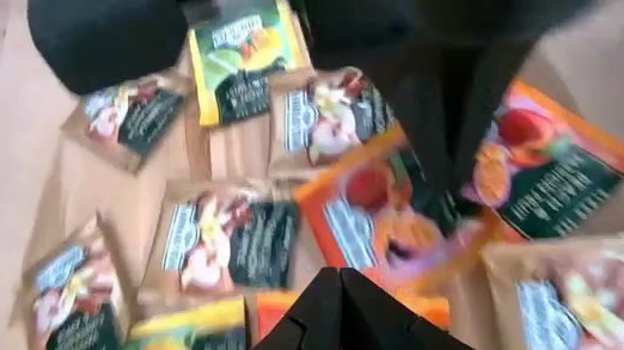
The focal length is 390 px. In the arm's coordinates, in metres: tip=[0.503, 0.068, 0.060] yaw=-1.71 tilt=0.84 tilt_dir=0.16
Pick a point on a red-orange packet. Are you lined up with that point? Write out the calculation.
Red-orange packet: pixel (554, 166)
Where the gripper would land, going straight down: (376, 315)
Gap right in the picture: about 0.079 m
Gap up in the picture: about 0.057 m
Picture right, in the arm's axes = (cos(yaw), sin(yaw)) = (cos(-1.71), sin(-1.71)) = (-0.139, -0.990)
Picture up, in the arm's axes = (-sin(yaw), cos(yaw)) = (0.990, -0.139)
Move = gap right * picture right + gap up * picture up = 0.079 * (-0.139, -0.990) + 0.057 * (0.990, -0.139) = (0.045, -0.086) m
New position = tip + move = (0.503, 0.068) + (0.045, -0.086) = (0.548, -0.018) m
Distance to move = sqrt(0.045^2 + (-0.086)^2) = 0.097 m
Lined up (within 0.02 m)? 0.097 >= 0.02, so no
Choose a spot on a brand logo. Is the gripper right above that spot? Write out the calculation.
Brand logo: pixel (54, 275)
Where the gripper would land, going straight down: (376, 315)
Gap right in the picture: about -0.169 m
Gap up in the picture: about 0.028 m
Picture right, in the arm's axes = (cos(yaw), sin(yaw)) = (cos(-1.71), sin(-1.71)) = (-0.139, -0.990)
Picture up, in the arm's axes = (-sin(yaw), cos(yaw)) = (0.990, -0.139)
Move = gap right * picture right + gap up * picture up = -0.169 * (-0.139, -0.990) + 0.028 * (0.990, -0.139) = (0.051, 0.163) m
New position = tip + move = (0.503, 0.068) + (0.051, 0.163) = (0.554, 0.231) m
Distance to move = sqrt(0.051^2 + 0.163^2) = 0.171 m
Lined up (within 0.02 m)? 0.171 >= 0.02, so no
